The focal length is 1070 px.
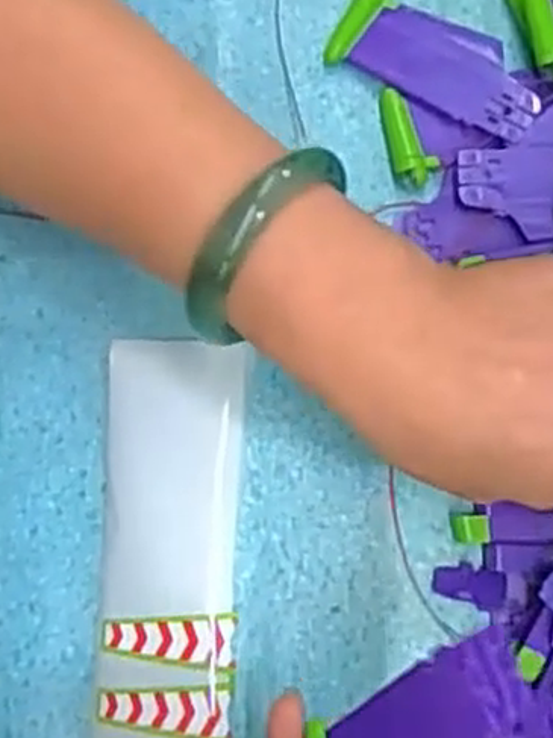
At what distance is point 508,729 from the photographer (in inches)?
15.25

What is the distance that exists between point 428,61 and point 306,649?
0.24 m

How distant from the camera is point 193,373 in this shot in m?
0.41

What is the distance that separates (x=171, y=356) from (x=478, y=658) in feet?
0.60

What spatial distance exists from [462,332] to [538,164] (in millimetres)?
127

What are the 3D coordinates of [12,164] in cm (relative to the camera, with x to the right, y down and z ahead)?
(-8.9, -6.9, 35.8)

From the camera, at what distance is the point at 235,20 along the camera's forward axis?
44.0cm

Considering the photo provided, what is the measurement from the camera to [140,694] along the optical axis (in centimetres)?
39.4

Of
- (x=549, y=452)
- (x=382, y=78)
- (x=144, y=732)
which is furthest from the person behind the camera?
(x=382, y=78)

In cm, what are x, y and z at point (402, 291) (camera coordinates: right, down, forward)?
(3.8, -2.4, 32.4)

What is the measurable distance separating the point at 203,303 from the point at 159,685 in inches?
5.81

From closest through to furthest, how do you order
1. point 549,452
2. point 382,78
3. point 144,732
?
point 549,452
point 144,732
point 382,78

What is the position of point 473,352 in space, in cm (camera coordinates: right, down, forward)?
(5.9, -0.5, 31.8)

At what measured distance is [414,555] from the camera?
0.41 m

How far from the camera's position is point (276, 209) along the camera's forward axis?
32.6 cm

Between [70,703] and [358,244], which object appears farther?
[70,703]

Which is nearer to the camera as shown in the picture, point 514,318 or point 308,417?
point 514,318

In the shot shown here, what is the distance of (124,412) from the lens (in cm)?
41.4

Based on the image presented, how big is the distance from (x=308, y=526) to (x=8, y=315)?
5.61 inches

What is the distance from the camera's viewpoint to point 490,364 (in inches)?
12.53

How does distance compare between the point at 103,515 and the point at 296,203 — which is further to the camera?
the point at 103,515

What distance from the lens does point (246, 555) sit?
0.41m

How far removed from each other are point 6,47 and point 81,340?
0.409ft
